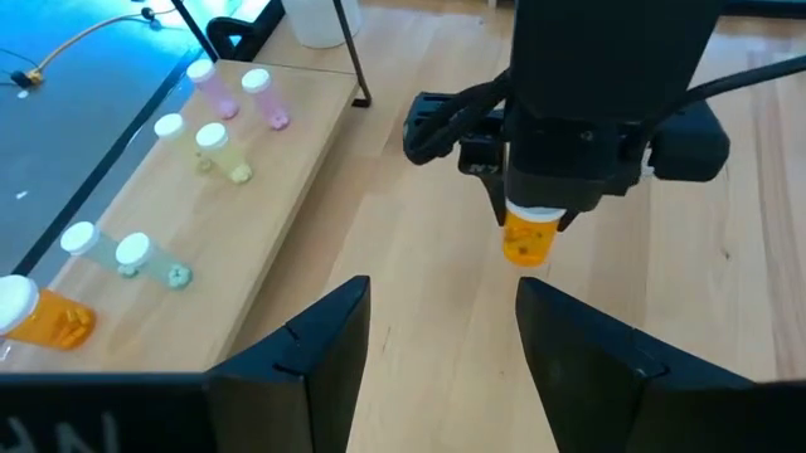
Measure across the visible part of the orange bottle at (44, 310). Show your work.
Real size ≈ 4.4 cm
Edge pixels: (38, 343), (49, 290)
Size in the image = √((49 − 38)² + (343 − 290)²) = 54 px
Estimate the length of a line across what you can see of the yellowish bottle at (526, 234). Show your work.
Real size ≈ 3.5 cm
Edge pixels: (504, 231), (552, 239)
Size in the image = √((552 − 504)² + (239 − 231)²) = 49 px
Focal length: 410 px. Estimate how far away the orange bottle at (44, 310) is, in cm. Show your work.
Distance from the camera = focal length × real size ÷ size in the image = 410 × 4.4 ÷ 54 = 33.4 cm
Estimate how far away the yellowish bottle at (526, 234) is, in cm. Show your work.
Distance from the camera = focal length × real size ÷ size in the image = 410 × 3.5 ÷ 49 = 29.3 cm
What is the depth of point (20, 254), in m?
1.656
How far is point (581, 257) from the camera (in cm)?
37.6
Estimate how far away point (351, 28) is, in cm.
56.4
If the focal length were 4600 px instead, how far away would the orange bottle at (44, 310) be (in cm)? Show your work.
Distance from the camera = focal length × real size ÷ size in the image = 4600 × 4.4 ÷ 54 = 374.8 cm
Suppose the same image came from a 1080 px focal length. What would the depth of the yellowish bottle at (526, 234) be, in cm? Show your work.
Distance from the camera = focal length × real size ÷ size in the image = 1080 × 3.5 ÷ 49 = 77.1 cm
